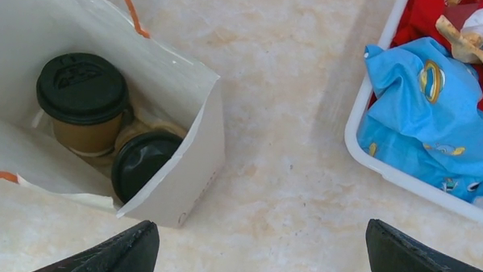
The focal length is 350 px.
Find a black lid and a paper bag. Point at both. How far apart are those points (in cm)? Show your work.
Black lid: pixel (81, 92), depth: about 36.2 cm
Paper bag: pixel (6, 25), depth: about 29.9 cm
Gap in the image plane: about 5.4 cm
Depth gap = 36.2 - 29.9 = 6.3 cm
Distance = sqrt(gap in the image plane^2 + depth gap^2) = sqrt(5.4^2 + 6.3^2) = 8.3 cm
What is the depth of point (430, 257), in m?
0.100
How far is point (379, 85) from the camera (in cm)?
41.2
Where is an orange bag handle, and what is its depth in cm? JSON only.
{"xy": [6, 175], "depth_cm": 20.1}
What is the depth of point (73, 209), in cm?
45.7
